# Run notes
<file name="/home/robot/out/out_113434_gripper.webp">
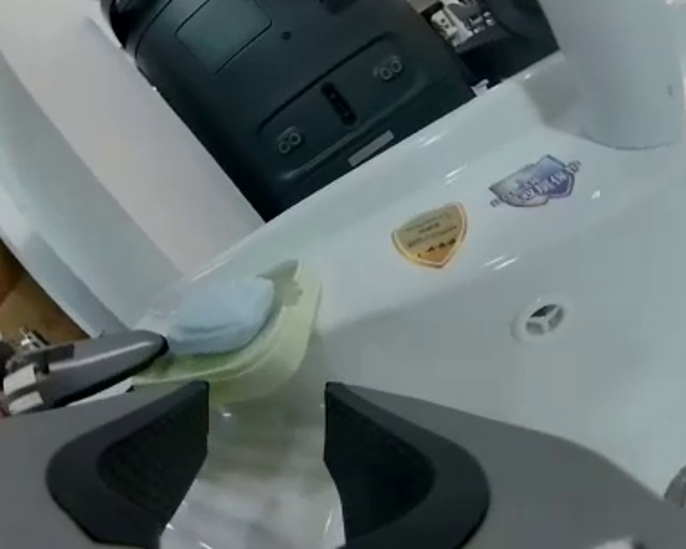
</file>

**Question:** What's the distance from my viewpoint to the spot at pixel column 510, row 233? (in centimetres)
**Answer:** 11.5 centimeters

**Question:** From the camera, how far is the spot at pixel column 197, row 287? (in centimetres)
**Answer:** 24.6 centimeters

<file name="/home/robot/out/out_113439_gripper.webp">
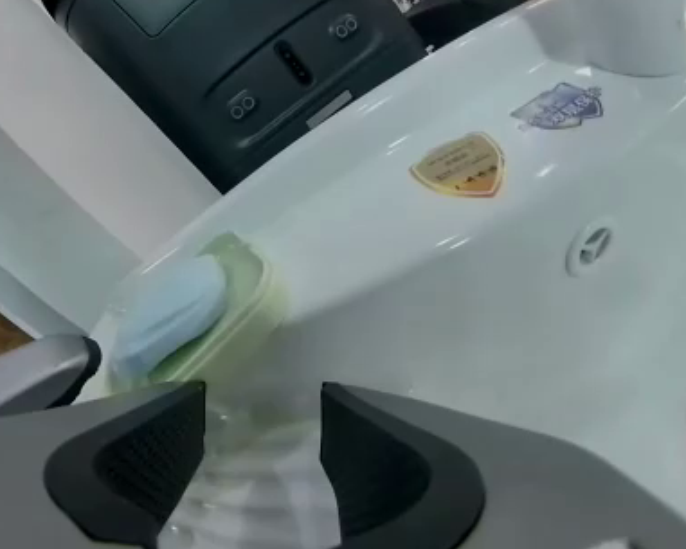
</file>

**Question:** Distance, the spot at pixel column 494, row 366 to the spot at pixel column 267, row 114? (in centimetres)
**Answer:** 47.2 centimeters

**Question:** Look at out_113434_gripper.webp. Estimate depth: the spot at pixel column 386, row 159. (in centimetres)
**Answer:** 17.4 centimeters

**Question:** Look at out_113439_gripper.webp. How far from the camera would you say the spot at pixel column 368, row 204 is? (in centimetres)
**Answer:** 13.1 centimeters

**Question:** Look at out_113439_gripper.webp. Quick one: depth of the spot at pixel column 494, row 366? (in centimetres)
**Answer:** 12.1 centimeters

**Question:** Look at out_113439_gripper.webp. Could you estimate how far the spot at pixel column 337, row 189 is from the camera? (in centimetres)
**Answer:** 15.0 centimeters

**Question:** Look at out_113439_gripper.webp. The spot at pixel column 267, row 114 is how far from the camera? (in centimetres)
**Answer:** 41.4 centimeters

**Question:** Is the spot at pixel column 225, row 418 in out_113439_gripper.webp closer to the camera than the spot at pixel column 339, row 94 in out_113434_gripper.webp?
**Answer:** Yep

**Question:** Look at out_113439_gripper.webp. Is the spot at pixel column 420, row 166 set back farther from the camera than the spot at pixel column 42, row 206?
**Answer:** Nope

